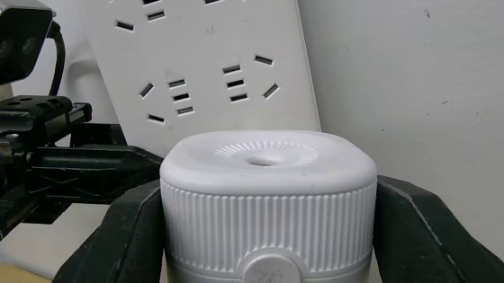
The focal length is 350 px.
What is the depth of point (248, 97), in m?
0.137
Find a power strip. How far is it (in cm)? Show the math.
Location: (192, 16)
Edges: (94, 49), (298, 15)
Size in the image = √((298 − 94)² + (49 − 15)²) = 207 px
Physical size ≈ 7.9 cm
Depth = focal length × physical size / size in the image = 350 × 7.9 / 207 = 13.4 cm
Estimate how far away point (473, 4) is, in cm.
14.3
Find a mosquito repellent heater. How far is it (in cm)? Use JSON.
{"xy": [269, 209], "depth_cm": 7.6}
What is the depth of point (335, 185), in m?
0.076
